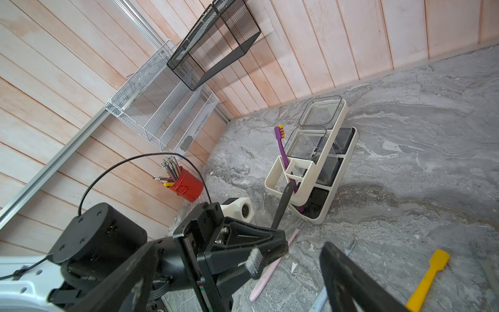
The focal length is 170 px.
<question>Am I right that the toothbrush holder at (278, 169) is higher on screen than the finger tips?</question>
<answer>yes</answer>
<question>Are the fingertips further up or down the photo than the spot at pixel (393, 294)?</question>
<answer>up</answer>
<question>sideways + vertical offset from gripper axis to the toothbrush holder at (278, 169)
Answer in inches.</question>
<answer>3.2 in right / 4.2 in down</answer>
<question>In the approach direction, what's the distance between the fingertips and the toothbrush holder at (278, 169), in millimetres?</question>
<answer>roughly 260 mm</answer>
